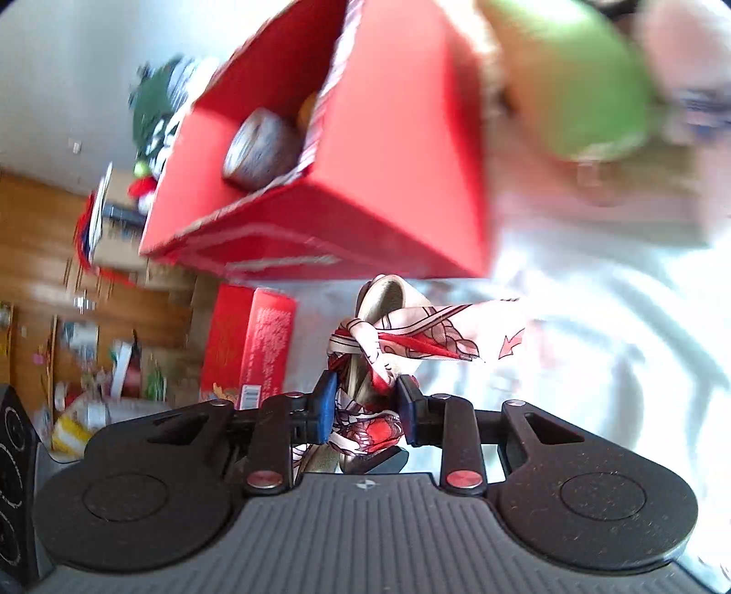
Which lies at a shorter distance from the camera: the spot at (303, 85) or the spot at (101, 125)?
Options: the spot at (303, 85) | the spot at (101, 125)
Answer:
the spot at (303, 85)
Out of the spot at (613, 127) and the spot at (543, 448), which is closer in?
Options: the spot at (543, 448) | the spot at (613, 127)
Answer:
the spot at (543, 448)
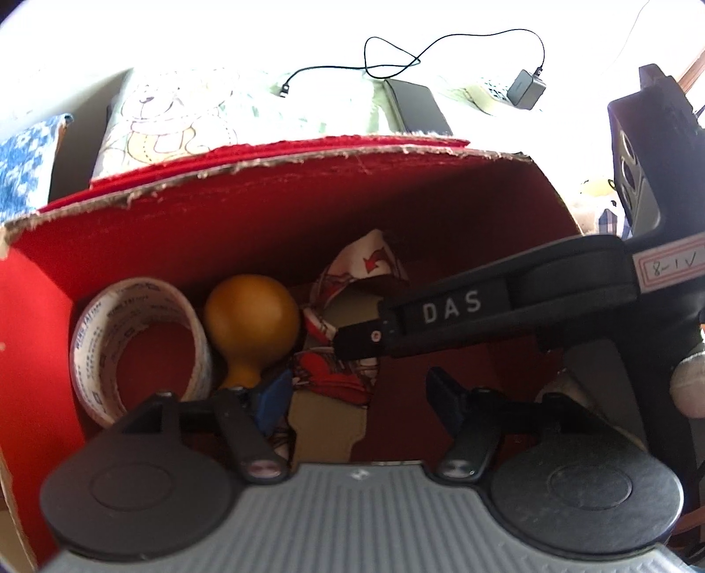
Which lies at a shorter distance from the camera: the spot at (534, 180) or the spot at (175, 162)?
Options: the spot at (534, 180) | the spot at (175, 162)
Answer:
the spot at (175, 162)
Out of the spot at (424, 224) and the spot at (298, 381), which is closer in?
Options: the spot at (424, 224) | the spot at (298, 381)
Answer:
the spot at (298, 381)
